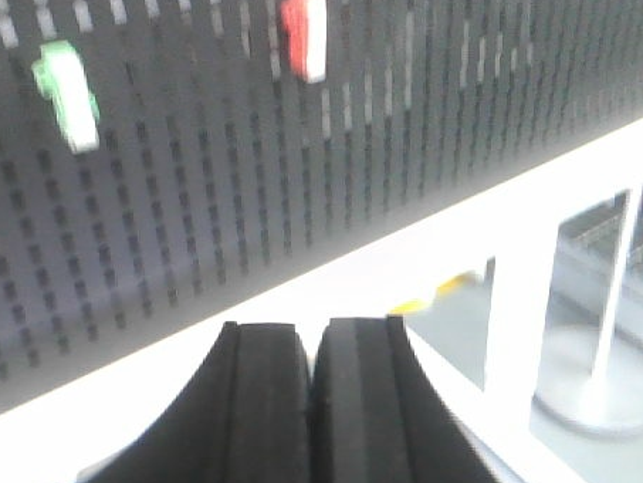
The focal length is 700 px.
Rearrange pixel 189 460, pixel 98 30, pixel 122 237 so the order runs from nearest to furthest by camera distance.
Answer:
pixel 189 460 < pixel 98 30 < pixel 122 237

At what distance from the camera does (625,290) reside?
4.893ft

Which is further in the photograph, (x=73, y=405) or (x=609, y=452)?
(x=609, y=452)

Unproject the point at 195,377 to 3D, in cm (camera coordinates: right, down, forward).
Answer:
(-1.7, 1.8, 9.6)

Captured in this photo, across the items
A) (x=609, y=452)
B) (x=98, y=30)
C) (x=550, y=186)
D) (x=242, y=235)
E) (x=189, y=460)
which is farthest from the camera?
(x=609, y=452)

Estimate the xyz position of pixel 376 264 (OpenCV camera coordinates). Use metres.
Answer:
(0.038, 0.016, 0.483)

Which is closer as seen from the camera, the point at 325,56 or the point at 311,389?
the point at 311,389

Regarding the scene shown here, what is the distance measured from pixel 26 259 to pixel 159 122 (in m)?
0.093

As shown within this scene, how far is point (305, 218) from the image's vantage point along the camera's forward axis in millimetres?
438

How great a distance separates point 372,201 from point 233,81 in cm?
14.6

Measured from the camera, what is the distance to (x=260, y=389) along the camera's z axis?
92 mm

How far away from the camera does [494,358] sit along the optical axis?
1.263 m

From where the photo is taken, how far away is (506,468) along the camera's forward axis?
1.332m

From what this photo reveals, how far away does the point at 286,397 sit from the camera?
9.1cm

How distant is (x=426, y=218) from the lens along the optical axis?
513 millimetres

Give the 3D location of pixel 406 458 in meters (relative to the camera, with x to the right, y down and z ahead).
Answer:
(0.010, 0.024, 0.081)

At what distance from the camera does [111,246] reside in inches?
14.40

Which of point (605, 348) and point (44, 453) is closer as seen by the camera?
point (44, 453)

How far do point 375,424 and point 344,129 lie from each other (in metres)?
0.344

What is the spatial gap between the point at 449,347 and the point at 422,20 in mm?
1266

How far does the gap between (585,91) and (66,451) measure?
1.465ft

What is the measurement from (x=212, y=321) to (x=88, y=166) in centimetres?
13.7

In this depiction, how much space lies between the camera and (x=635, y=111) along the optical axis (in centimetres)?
60.8
